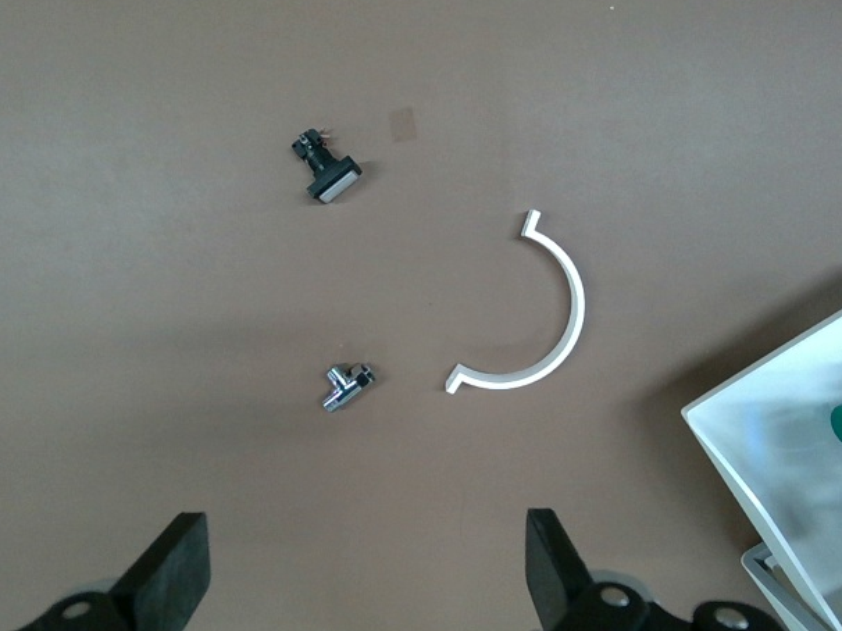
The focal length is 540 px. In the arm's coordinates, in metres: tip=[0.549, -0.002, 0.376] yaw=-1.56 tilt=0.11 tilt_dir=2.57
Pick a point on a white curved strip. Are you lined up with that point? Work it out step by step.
White curved strip: at (463, 375)
Spot straight below the gripper: (417, 312)
Offset right in the picture ≈ 0.045 m
Offset up in the picture ≈ -0.060 m
Picture right, in the arm's axes = (cos(yaw), sin(yaw)) = (cos(-1.56), sin(-1.56)) = (0.011, -1.000)
Picture up, in the arm's axes = (-sin(yaw), cos(yaw)) = (1.000, 0.011)
Move = offset right · picture right + offset up · picture up = 0.045 · (0.011, -1.000) + (-0.060) · (1.000, 0.011) = (-0.060, -0.046) m
Target = tip + move = (0.549, -0.002) + (-0.060, -0.046) = (0.489, -0.048) m
Length of the move = √((-0.060)² + (-0.046)²) = 0.076 m
Lined up (within 0.02 m)? 0.076 ≥ 0.02, so no
